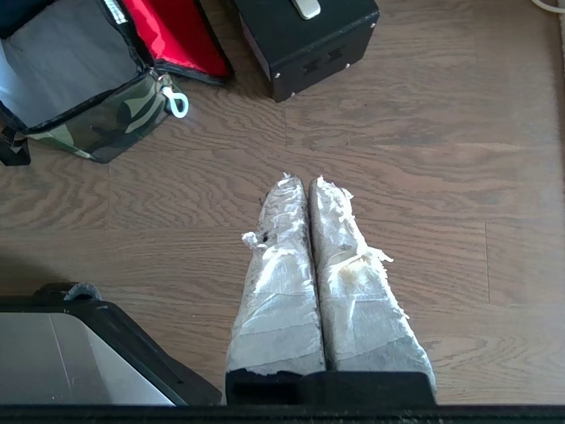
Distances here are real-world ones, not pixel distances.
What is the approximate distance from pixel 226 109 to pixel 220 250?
239 millimetres

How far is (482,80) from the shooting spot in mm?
639

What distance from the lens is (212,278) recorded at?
2.032 feet

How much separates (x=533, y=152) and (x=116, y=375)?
678mm

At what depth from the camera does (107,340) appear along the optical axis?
0.387 m

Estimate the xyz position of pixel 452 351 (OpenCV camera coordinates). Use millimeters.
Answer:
(265, 219, 603)

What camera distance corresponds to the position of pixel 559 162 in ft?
2.043

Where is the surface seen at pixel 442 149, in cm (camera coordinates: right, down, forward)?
(25.9, -10.2, 62.9)

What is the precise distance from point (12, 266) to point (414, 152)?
27.58 inches

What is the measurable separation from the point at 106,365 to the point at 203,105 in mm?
432

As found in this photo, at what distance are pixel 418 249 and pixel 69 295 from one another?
52.5 centimetres

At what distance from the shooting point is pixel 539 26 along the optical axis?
64.5 centimetres

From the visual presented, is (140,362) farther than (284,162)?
No

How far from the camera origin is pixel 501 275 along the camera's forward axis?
609 mm

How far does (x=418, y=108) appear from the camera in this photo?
0.638 meters

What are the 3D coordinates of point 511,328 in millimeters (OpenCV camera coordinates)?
(358, 183, 605)

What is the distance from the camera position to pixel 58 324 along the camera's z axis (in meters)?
0.386

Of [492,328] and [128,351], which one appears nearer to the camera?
[128,351]

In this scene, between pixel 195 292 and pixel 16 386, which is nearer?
pixel 16 386

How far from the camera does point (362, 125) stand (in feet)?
2.094

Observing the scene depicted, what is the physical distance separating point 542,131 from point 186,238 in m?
0.608
